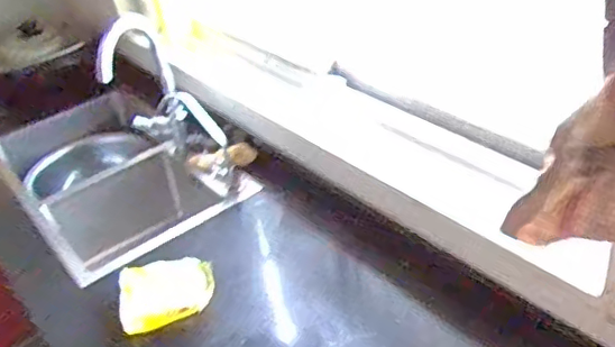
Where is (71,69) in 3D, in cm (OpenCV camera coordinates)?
(-75.3, -33.3, 200.5)

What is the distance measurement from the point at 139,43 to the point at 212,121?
0.388m

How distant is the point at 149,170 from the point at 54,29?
0.649 m

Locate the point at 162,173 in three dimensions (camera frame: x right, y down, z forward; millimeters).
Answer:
(-345, 0, 1495)

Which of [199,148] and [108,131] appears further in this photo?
[108,131]

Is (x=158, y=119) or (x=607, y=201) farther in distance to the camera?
(x=158, y=119)

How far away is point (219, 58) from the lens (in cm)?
162.8

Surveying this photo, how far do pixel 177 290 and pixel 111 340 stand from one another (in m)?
0.139

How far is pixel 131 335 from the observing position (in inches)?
40.52

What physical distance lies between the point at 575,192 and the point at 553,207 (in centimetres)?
2.2

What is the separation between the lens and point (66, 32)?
6.152 feet

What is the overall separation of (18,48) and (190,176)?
0.721m

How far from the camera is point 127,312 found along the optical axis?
1.024 meters

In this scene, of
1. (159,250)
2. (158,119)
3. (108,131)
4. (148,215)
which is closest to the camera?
(159,250)

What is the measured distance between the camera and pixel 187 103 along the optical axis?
1.306 m

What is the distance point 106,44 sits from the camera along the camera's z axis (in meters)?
1.147

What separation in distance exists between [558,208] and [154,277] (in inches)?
30.67

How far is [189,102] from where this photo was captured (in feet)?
4.284

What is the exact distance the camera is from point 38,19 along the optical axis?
177.4 centimetres

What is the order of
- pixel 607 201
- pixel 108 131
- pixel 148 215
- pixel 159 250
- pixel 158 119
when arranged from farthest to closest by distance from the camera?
pixel 108 131, pixel 148 215, pixel 158 119, pixel 159 250, pixel 607 201

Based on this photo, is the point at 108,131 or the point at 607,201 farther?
the point at 108,131

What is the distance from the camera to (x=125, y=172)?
1.462m

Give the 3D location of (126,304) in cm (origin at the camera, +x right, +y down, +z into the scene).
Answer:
(-29.7, 21.5, 102.7)
